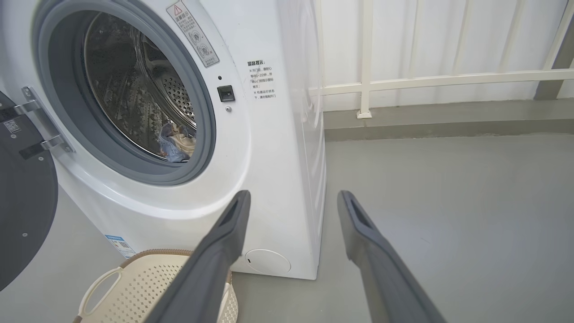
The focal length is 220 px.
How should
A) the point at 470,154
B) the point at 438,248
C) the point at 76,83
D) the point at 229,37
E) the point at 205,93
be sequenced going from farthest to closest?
the point at 470,154
the point at 438,248
the point at 76,83
the point at 205,93
the point at 229,37

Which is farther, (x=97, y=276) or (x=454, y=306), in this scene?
(x=97, y=276)

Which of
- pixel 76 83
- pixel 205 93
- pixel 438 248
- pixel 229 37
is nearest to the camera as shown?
pixel 229 37

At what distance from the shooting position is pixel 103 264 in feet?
2.09

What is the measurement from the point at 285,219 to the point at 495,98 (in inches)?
48.04

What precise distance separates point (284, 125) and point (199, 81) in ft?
0.43

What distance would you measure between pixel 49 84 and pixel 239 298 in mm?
548

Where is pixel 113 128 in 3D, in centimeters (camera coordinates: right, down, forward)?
(-36.6, -6.7, 45.9)

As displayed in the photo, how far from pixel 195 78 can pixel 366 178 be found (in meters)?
0.66

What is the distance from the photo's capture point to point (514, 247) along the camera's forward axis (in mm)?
483

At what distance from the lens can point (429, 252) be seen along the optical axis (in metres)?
0.51

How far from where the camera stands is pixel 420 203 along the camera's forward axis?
649mm

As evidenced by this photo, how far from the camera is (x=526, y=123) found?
830 mm

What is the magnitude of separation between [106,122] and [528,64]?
147.0 cm

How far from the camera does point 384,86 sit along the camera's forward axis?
3.141 feet

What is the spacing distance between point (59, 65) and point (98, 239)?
0.63m

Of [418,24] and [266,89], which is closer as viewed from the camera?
[266,89]

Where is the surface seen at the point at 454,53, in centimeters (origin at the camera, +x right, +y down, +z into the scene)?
(70.7, -44.7, 88.8)

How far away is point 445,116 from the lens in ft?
3.08

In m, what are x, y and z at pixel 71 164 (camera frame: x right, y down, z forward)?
(-0.444, 0.009, 0.439)

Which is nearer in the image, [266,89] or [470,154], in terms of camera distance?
[266,89]

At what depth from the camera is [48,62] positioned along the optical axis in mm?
323

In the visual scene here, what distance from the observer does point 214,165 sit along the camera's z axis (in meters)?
0.38
